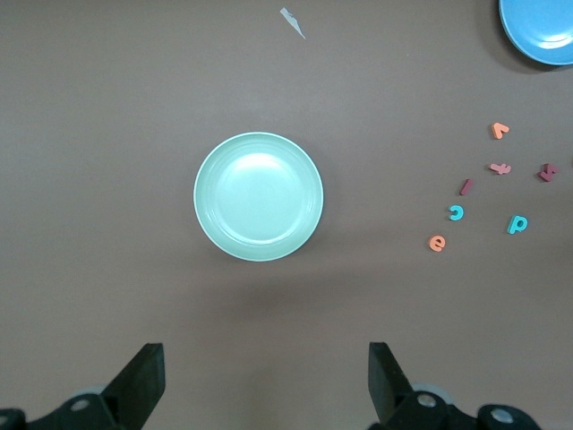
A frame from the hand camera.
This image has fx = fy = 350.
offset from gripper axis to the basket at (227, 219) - Basket not found.
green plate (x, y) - (259, 197)
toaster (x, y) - No toaster visible.
